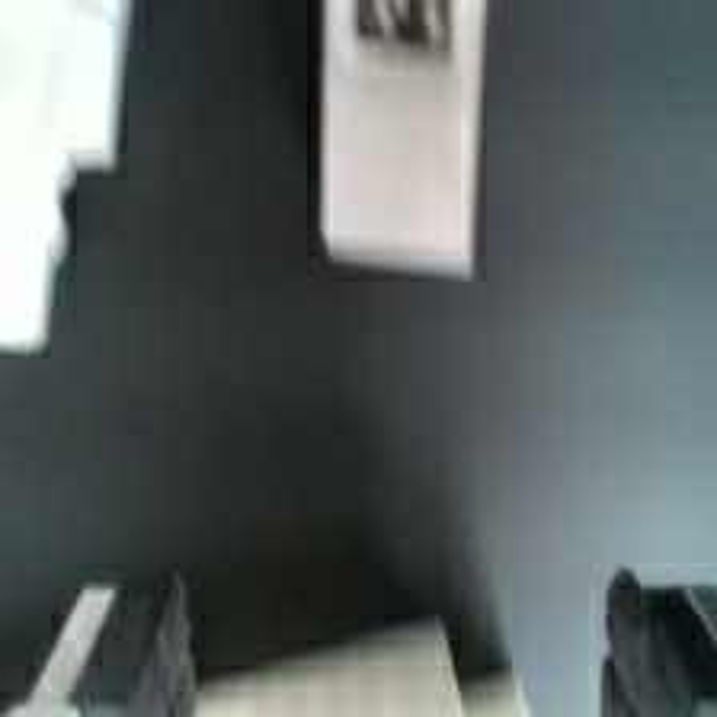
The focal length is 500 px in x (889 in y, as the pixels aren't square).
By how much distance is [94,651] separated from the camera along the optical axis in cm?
7.1

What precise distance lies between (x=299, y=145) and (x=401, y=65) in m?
0.039

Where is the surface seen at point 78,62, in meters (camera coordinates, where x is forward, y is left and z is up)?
(0.111, 0.063, 0.036)

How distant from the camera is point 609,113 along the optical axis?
0.135 m

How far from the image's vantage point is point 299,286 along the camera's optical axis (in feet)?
0.448

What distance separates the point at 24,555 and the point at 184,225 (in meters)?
0.071

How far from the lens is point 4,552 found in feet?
0.468

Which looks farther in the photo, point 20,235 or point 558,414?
point 558,414

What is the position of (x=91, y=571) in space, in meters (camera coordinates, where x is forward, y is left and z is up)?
(0.145, 0.078, -0.035)

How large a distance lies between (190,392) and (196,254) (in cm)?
2.2

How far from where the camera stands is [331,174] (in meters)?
0.104

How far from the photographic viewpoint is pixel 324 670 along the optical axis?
0.477 ft

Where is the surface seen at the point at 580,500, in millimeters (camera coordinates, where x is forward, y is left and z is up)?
(146, -63, -24)

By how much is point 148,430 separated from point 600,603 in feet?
0.435

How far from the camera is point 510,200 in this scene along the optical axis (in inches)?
5.37

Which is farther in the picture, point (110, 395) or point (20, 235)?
point (110, 395)

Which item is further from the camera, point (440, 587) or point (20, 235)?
point (440, 587)

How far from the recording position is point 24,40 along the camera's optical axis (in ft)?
0.326

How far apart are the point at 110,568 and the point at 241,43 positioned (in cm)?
9.0

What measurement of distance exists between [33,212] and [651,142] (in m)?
0.152

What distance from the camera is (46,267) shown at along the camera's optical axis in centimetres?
13.3
